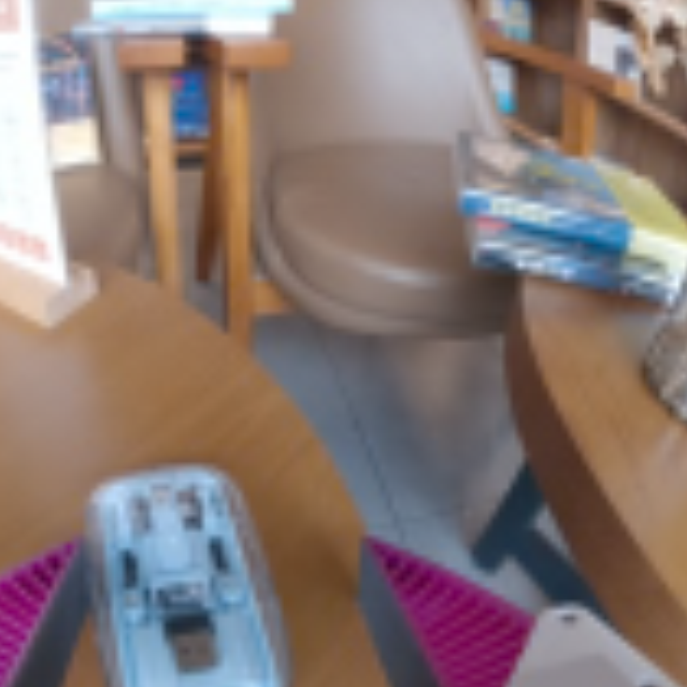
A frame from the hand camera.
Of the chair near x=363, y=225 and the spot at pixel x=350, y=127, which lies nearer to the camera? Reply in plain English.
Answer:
Pretty sure it's the chair near x=363, y=225.
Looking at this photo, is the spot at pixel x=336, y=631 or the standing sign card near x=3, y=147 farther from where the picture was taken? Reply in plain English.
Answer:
The farther one is the standing sign card near x=3, y=147.
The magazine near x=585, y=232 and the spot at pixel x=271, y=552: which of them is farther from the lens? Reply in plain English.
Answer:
The magazine near x=585, y=232 is farther.
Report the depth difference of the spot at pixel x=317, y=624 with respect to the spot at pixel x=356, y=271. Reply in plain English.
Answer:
Estimated -41.2 centimeters.
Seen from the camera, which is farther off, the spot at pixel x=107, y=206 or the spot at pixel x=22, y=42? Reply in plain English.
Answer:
The spot at pixel x=107, y=206 is farther.
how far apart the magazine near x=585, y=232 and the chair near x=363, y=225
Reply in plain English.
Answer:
~30.0 centimeters
